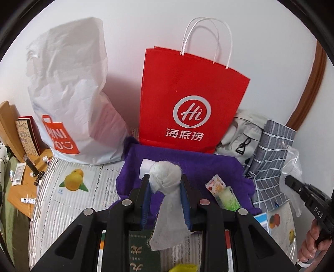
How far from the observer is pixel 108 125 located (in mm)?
246

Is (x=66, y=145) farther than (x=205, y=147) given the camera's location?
No

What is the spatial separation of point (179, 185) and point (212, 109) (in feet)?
0.69

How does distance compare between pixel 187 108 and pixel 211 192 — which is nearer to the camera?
pixel 187 108

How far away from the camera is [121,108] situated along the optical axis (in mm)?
379

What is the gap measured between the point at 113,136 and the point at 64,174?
0.18 meters

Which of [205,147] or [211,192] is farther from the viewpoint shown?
[205,147]

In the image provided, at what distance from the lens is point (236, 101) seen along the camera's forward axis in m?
0.25

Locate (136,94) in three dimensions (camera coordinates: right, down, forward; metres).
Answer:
(-0.083, -0.149, 0.353)

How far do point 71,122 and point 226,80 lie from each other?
0.974 ft

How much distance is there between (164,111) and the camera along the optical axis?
271 millimetres

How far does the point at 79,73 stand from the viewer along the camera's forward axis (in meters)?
0.13

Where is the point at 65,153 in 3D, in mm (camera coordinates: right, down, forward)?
(-223, 18, 225)

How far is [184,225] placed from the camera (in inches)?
4.26

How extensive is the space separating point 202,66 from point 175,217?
0.24 meters

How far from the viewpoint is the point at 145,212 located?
0.08m

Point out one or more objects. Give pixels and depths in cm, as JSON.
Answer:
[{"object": "fruit-print bed cover", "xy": [69, 201], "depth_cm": 22.3}, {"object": "purple towel", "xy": [200, 165], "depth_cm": 36.3}, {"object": "dark green box", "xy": [142, 251], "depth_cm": 15.2}, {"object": "knotted white cloth", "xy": [165, 178], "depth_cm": 11.9}, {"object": "white plastic bag", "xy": [69, 92], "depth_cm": 14.1}, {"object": "green snack packet", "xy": [225, 194], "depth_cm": 27.6}]

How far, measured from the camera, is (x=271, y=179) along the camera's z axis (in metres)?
0.38
